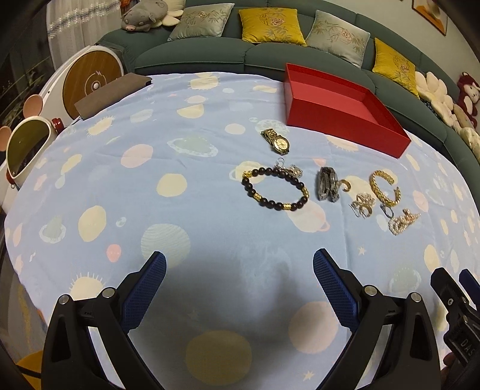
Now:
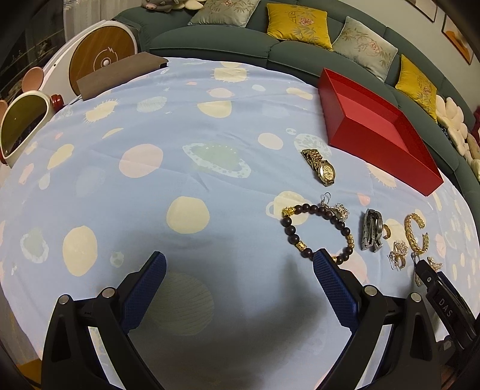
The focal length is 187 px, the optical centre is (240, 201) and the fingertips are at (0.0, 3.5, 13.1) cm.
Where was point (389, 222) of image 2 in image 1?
[350, 178]
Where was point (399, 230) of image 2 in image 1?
[362, 185]
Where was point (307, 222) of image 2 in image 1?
[264, 181]
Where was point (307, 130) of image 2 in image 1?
[268, 117]
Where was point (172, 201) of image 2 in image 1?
[161, 178]
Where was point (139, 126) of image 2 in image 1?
[133, 133]
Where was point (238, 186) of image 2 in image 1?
[208, 162]
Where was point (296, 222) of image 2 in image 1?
[254, 181]
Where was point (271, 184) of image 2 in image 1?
[234, 158]
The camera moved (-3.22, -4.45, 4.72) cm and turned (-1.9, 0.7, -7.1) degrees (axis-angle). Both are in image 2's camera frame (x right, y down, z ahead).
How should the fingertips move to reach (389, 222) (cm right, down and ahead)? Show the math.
In image 1: (350, 178)
Lens distortion: too large to triangulate
Estimated depth: about 16.8 cm
Right of the camera: about 17.7 cm
Down from the camera: about 2.5 cm
Offset = (right, down, depth) - fingertips = (17.7, 2.5, 16.8) - (0.0, 3.5, 13.1) = (17.7, -1.0, 3.7) cm
Would closing now pinch that exact spot? no
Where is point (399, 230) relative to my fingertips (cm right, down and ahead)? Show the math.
In image 1: (362, 185)
Lens distortion: too large to triangulate
Estimated depth: about 16.4 cm
Right of the camera: about 19.3 cm
Down from the camera: about 3.6 cm
Offset = (right, down, depth) - fingertips = (19.3, 3.6, 16.4) - (0.0, 3.5, 13.1) = (19.3, 0.1, 3.3) cm
Would closing now pinch that exact spot? no
